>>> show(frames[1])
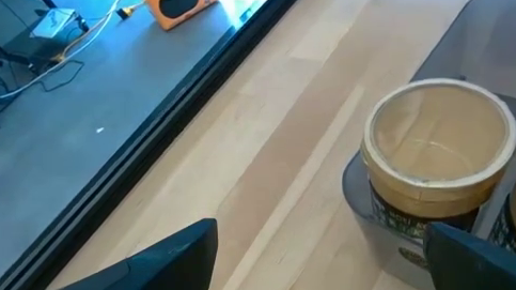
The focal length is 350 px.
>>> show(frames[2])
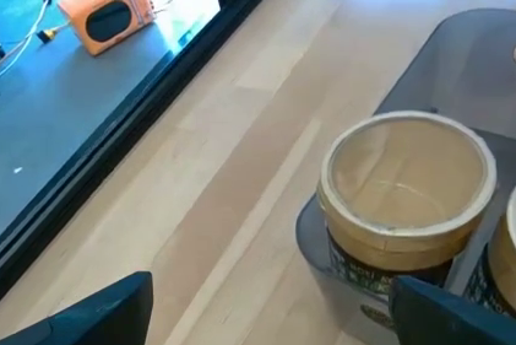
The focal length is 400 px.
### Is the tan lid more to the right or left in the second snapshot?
Right

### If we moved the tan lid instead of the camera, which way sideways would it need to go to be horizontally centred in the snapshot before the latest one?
Left

